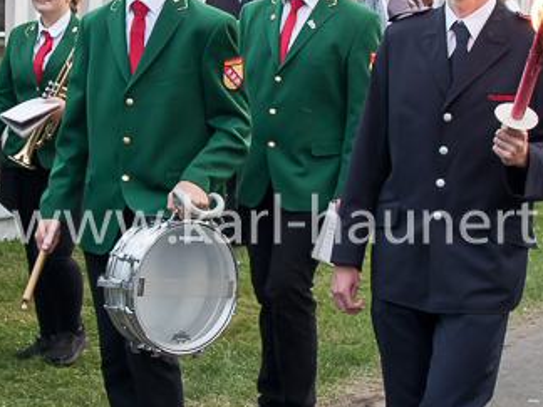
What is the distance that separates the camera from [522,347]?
795cm

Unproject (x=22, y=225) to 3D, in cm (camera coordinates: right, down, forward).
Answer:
(-126, 11, 760)

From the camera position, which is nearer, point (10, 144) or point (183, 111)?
point (183, 111)

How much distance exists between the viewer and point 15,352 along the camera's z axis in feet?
24.2

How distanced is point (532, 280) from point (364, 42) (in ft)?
12.8

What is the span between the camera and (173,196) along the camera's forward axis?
4878 mm

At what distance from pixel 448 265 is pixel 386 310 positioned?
0.28 metres

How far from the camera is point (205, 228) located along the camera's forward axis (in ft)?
16.2

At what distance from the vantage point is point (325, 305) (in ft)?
28.2

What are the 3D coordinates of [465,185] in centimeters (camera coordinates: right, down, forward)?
(57, -5, 441)

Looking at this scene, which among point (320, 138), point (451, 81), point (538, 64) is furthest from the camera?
point (320, 138)

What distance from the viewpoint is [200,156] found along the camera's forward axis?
5.01m

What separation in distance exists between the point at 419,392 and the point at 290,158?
1739 millimetres

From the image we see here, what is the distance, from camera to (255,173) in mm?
6125

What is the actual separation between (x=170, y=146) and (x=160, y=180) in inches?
4.7

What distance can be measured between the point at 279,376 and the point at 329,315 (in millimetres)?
2167

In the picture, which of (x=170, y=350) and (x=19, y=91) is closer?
(x=170, y=350)

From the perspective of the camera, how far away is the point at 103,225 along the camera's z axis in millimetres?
5084

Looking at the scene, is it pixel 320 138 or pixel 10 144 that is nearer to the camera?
pixel 320 138

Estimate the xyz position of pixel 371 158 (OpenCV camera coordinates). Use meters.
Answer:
(0.31, -0.14, 4.66)

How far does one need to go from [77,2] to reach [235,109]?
9.00ft

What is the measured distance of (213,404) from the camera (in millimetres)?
6591

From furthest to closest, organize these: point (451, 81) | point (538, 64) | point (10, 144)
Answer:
point (10, 144) → point (451, 81) → point (538, 64)
